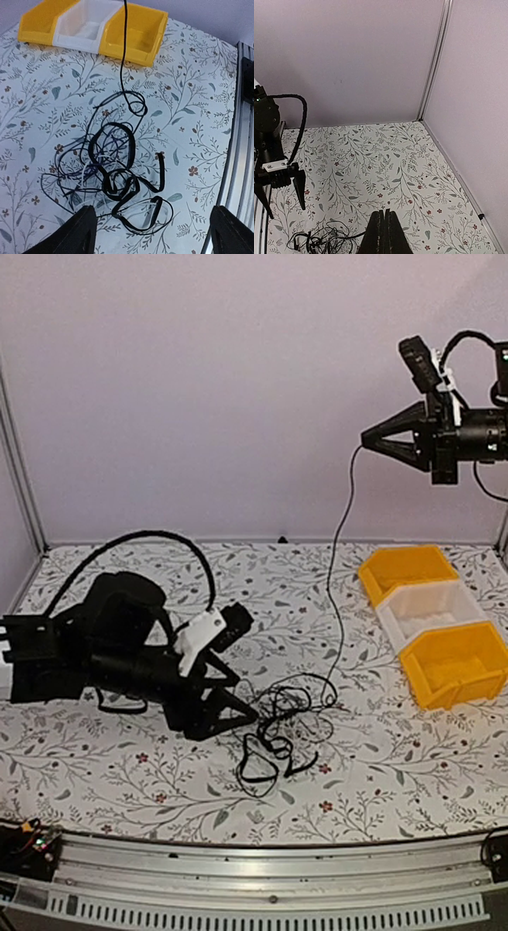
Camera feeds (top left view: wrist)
distance from fingertips to the metal rail at pixel (249, 153) (cm): 31
